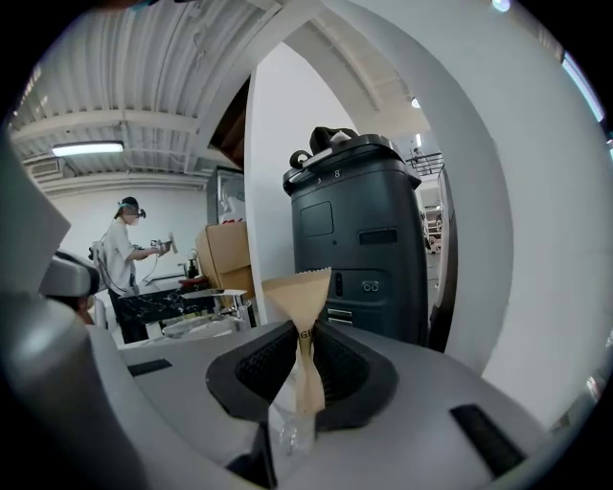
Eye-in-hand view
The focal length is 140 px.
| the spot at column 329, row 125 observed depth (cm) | 138.4 |
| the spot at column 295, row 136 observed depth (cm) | 92.6 |
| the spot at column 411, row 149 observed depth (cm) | 404.4 |
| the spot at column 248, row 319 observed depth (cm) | 21.0 |
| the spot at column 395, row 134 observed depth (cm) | 396.0 |
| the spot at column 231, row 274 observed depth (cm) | 71.8 |
